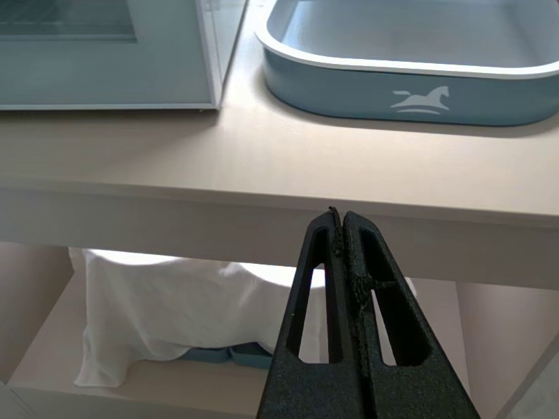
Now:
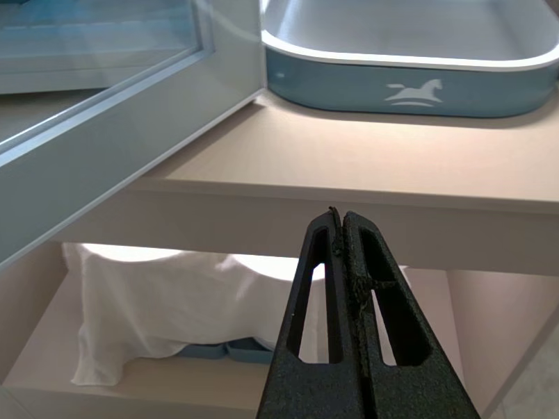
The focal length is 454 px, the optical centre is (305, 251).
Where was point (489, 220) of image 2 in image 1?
[496, 233]
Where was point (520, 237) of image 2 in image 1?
[529, 251]
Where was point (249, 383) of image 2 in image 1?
[252, 387]
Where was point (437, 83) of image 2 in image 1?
[445, 90]
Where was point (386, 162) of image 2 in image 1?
[390, 171]
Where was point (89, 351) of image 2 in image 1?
[93, 352]
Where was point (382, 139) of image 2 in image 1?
[387, 147]
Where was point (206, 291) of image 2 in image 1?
[209, 296]
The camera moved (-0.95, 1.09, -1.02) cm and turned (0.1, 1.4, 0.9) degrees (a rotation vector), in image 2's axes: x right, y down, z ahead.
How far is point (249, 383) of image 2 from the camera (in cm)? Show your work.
Match in image 1: (252, 387)
Lens distortion: small
Corrected for the turn = (252, 387) rotated by (-0.1, -1.4, -0.9) degrees = (243, 389)
Shift in x = 243 - 249 = -6 px, too small to triangulate
Estimated depth ≈ 79.3 cm
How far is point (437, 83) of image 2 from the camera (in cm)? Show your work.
Match in image 1: (445, 90)
Lens distortion: small
Corrected for the turn = (445, 90) rotated by (-0.1, -1.4, -0.9) degrees = (430, 90)
Shift in x = 430 - 437 = -7 px, too small to triangulate
Estimated depth ≈ 44.1 cm
